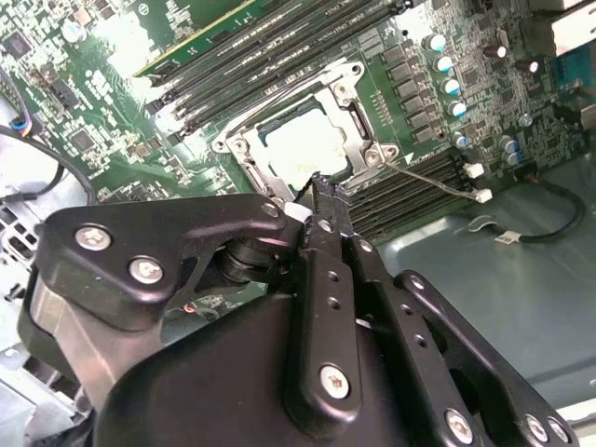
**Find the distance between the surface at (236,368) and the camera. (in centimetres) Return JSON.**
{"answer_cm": 6.4}

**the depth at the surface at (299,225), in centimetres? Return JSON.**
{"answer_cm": 12.5}

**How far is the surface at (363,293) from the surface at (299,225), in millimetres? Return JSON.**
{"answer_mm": 34}

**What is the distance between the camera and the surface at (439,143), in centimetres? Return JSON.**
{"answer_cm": 23.4}

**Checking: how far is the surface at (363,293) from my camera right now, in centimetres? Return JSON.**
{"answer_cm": 10.3}

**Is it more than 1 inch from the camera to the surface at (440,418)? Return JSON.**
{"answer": true}

